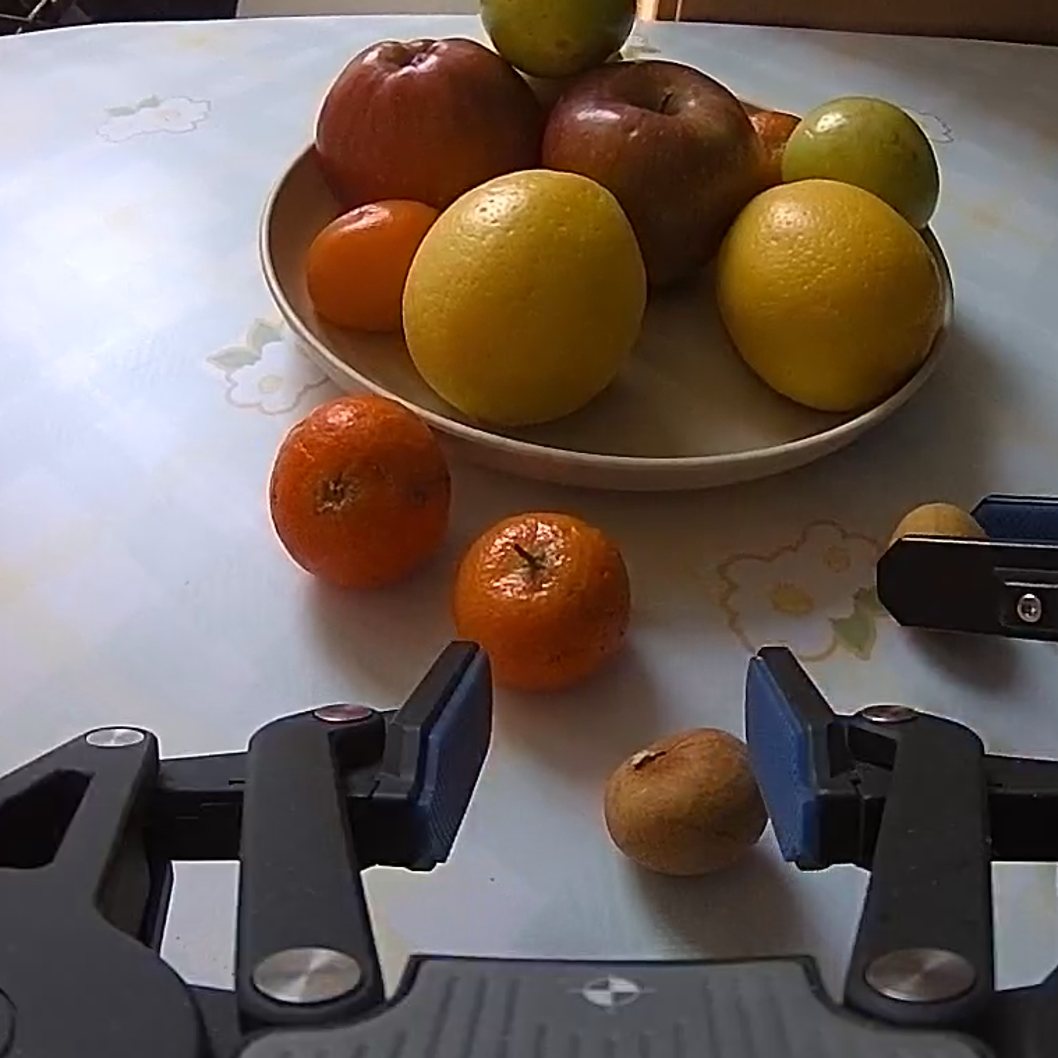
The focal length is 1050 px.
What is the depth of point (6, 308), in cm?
27.3
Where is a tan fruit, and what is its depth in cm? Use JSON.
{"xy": [683, 809], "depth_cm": 15.7}
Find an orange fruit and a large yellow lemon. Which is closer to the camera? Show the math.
Orange fruit: pixel (357, 481), depth ~ 20.0 cm
Large yellow lemon: pixel (529, 287), depth ~ 22.3 cm
Compare the depths: 20.0 < 22.3
Answer: orange fruit
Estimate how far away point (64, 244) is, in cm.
29.8
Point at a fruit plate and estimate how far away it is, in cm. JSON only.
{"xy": [683, 418], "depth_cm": 26.6}
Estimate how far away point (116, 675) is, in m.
0.195
